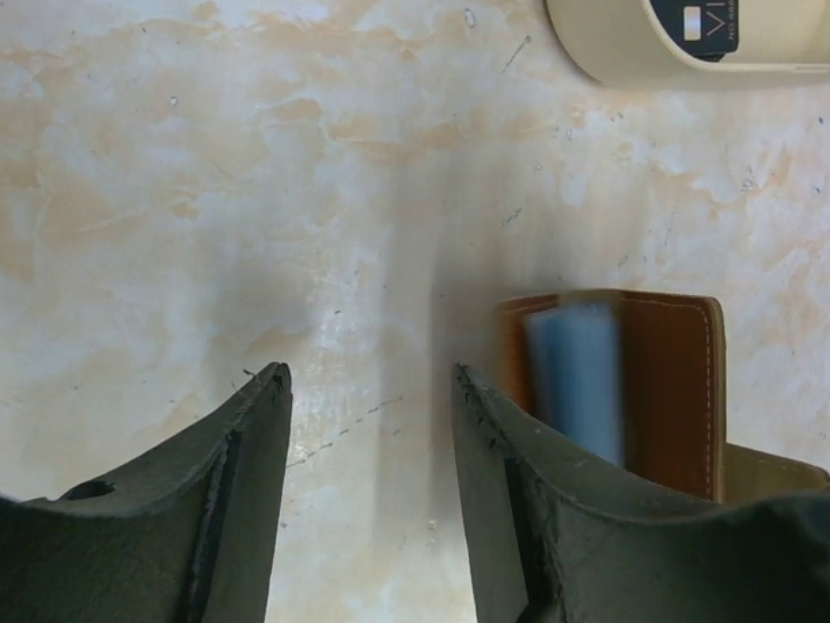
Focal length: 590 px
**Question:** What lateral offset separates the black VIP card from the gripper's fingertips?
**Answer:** 10.9 cm right.

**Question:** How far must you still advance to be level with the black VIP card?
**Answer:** 12.6 cm.

